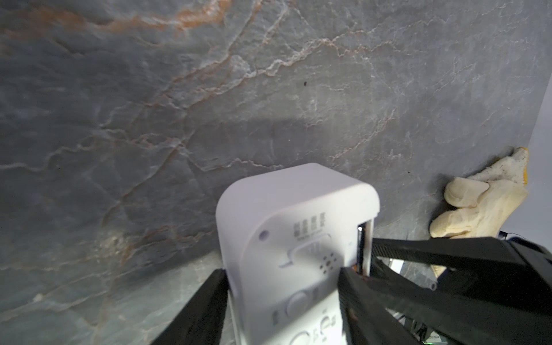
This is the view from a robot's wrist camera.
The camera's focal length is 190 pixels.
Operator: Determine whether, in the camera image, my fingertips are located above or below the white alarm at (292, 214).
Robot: Below
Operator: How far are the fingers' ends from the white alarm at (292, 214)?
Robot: Approximately 4.3cm
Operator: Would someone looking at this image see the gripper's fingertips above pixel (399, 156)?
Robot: No
